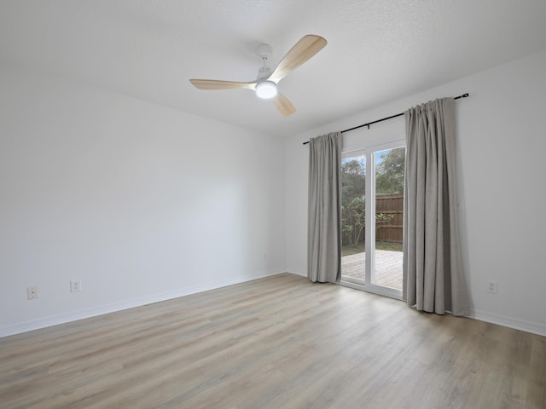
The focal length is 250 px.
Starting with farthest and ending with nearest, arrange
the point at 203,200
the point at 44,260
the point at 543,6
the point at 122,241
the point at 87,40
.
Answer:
the point at 203,200 → the point at 122,241 → the point at 44,260 → the point at 87,40 → the point at 543,6

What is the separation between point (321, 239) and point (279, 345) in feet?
7.09

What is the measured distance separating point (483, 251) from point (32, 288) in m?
4.62

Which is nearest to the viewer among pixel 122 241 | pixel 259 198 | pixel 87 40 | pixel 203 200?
pixel 87 40

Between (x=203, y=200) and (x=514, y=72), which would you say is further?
(x=203, y=200)

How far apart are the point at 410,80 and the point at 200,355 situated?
3450 mm

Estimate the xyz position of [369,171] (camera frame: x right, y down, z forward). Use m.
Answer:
(1.41, -0.48, 3.60)

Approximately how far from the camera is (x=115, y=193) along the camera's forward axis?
2984mm

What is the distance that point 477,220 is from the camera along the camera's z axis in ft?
8.63

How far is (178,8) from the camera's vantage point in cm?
178

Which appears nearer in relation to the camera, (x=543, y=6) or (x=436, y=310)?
(x=543, y=6)

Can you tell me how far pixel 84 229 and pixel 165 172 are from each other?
1143mm

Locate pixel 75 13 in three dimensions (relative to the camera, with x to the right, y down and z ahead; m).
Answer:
(-1.45, -1.41, 1.81)

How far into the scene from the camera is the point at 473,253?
2.64 m

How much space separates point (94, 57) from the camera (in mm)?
2312

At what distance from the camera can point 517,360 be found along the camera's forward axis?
6.18 feet

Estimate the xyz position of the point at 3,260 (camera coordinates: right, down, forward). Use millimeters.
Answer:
(-2564, 532, 2354)

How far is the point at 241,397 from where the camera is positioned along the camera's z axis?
1.55 meters

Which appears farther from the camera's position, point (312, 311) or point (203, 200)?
point (203, 200)

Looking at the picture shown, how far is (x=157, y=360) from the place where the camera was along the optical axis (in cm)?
195

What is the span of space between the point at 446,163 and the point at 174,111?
350cm

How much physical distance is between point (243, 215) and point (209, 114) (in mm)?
1687

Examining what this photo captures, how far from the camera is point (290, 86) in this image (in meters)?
2.86
